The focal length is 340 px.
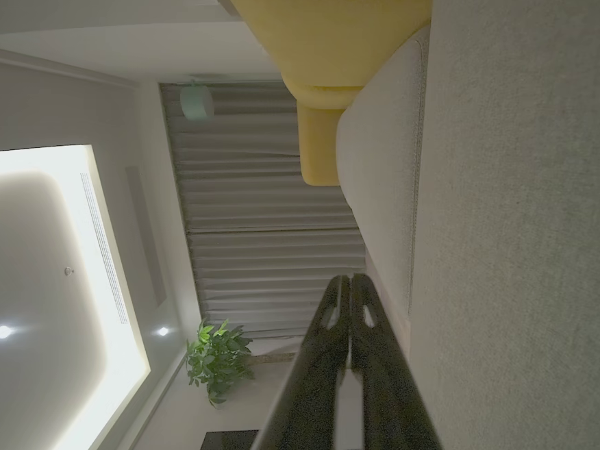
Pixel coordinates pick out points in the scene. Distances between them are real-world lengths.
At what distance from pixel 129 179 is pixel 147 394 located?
2.172 meters

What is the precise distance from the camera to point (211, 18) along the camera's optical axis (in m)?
1.712

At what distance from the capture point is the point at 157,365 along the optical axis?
3794 millimetres

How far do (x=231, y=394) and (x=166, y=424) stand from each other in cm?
63.2

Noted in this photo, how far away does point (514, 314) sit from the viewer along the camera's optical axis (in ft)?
0.578

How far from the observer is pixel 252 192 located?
3.953 metres

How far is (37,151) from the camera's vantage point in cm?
239.5

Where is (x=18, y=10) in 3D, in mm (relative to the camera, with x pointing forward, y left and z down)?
(1779, 1318, -1004)

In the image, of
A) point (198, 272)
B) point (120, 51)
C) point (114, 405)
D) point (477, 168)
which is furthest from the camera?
point (198, 272)

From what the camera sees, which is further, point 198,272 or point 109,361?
point 198,272

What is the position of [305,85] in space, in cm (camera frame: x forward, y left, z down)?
(161.7, -2.9, -63.3)

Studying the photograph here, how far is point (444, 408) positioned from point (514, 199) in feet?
0.684

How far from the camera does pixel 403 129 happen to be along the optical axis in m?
0.580

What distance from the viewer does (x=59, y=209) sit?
253.6 cm

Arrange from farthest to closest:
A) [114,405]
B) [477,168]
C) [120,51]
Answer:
[114,405], [120,51], [477,168]

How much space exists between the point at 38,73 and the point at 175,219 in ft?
5.892

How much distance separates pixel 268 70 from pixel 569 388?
3252mm

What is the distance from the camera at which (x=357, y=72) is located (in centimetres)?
111.5

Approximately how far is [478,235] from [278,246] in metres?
3.904

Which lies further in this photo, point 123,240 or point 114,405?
point 123,240

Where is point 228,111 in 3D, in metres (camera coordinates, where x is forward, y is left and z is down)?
(3.766, 0.728, -1.174)

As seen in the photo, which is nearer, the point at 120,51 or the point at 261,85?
the point at 120,51

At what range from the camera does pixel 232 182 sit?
3.947 meters
